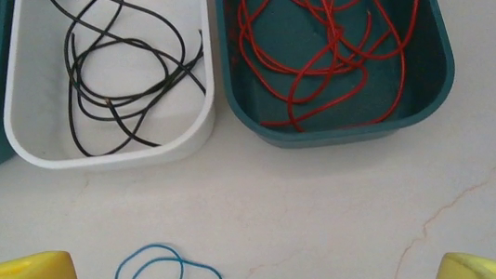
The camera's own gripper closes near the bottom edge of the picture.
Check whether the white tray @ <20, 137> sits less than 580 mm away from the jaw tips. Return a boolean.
true
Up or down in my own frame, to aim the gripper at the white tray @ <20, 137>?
down
